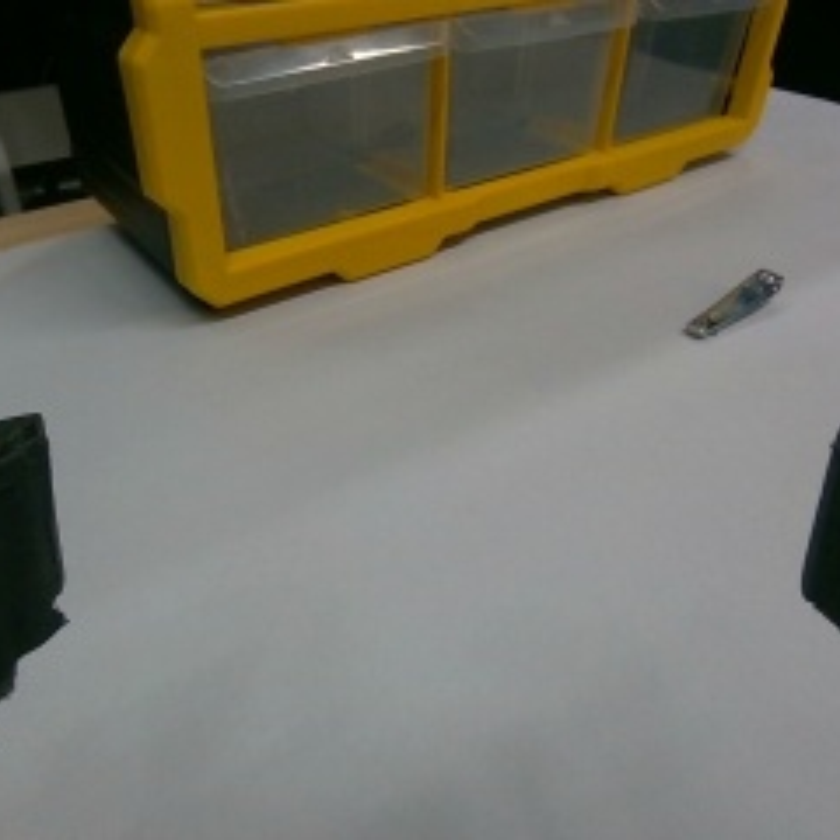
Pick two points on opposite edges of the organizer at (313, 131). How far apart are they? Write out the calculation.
Physical size ≈ 37.0 cm
Edge pixels: (78, 154), (712, 154)
Size in the image = 712 - 78 = 634 px
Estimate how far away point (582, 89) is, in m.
0.397
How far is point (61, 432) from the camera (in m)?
0.267
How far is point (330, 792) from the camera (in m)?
0.166
